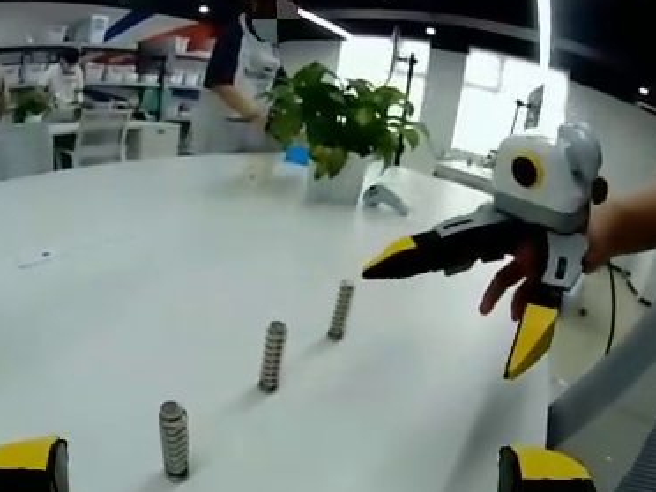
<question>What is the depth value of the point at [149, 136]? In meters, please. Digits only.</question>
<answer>2.701</answer>
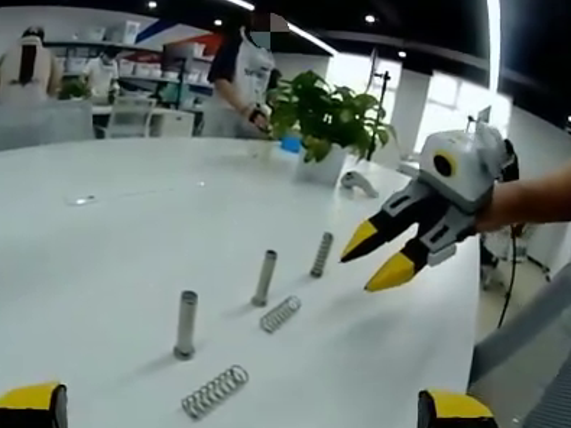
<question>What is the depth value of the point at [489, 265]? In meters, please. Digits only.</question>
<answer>3.015</answer>
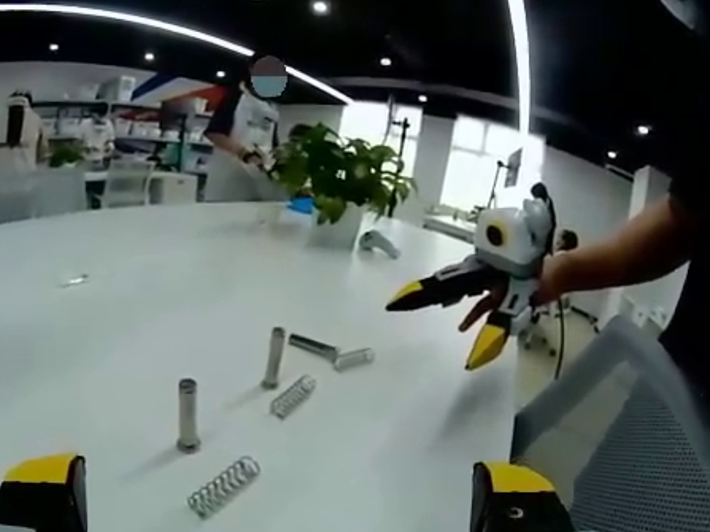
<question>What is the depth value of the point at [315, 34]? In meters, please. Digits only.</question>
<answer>3.830</answer>
